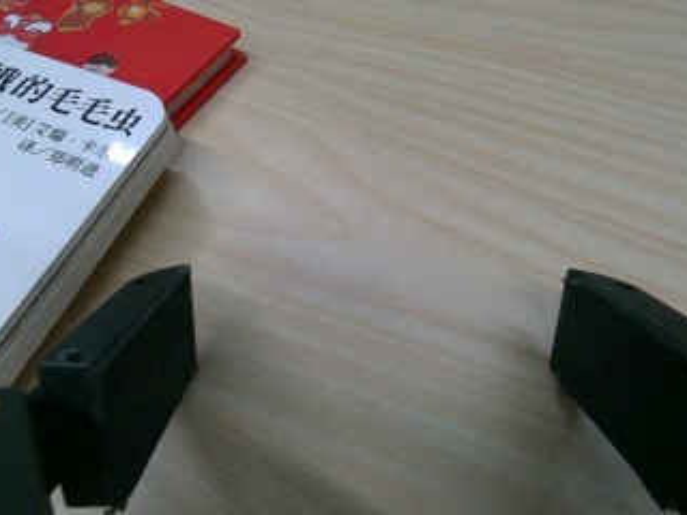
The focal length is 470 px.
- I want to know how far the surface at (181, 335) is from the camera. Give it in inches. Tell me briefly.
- Relative to the camera, the surface at (181, 335) sits at a depth of 3.2 in.
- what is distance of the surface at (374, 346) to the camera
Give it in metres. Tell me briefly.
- Seen from the camera, the surface at (374, 346) lies at a depth of 0.104 m.
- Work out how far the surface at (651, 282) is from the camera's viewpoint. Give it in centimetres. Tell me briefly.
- From the lens, the surface at (651, 282) is about 11.4 cm away.
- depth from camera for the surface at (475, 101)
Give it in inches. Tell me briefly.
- The depth of the surface at (475, 101) is 5.6 in.
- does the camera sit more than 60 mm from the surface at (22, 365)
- Yes.
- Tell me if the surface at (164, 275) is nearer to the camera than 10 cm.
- Yes.
